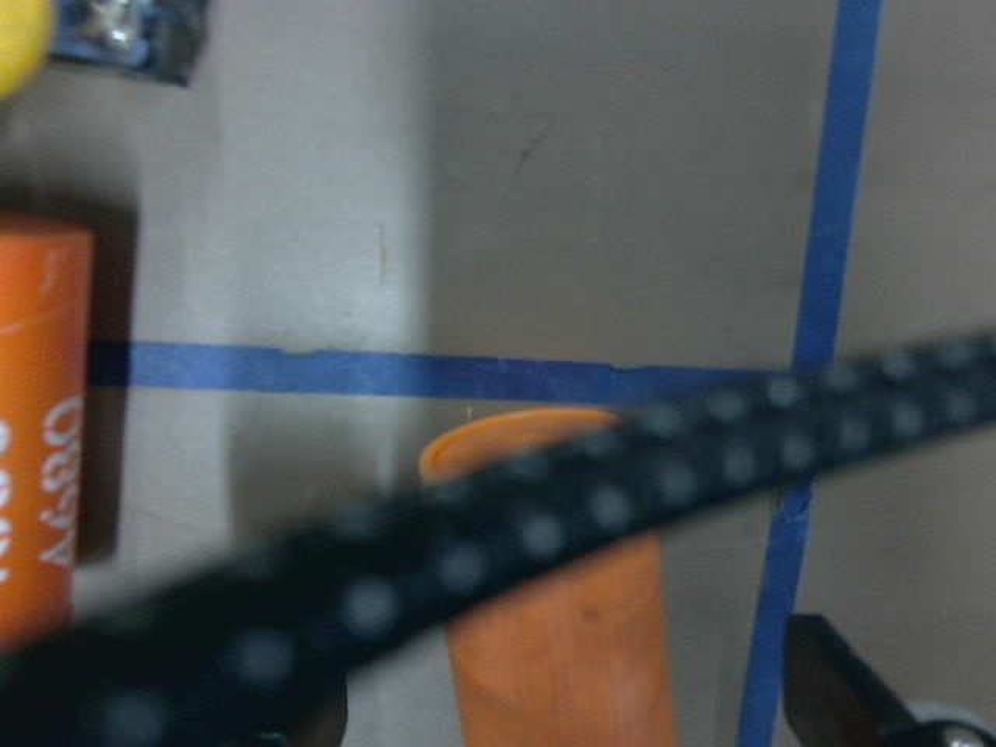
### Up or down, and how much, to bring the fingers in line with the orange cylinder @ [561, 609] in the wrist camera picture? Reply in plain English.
The gripper's vertical error to the orange cylinder @ [561, 609], expressed in its own frame, is 11 mm up.

